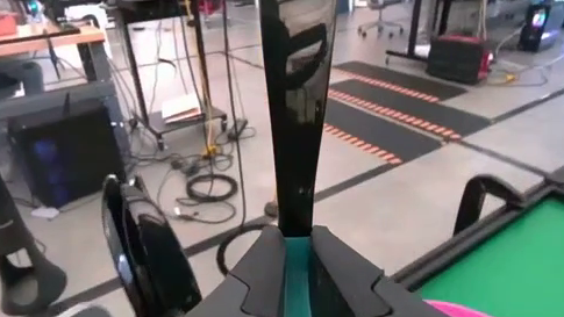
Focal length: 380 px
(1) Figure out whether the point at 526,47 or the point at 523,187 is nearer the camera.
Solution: The point at 523,187.
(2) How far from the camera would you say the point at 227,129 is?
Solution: About 9.2 feet.
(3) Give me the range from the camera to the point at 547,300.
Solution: About 1.3 feet.
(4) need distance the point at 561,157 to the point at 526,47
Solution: About 8.7 feet.
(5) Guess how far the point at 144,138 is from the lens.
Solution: About 8.7 feet.
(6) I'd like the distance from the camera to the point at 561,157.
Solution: About 7.8 feet.
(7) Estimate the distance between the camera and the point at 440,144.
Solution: About 8.4 feet.
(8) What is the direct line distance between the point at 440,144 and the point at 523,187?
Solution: About 2.0 feet.
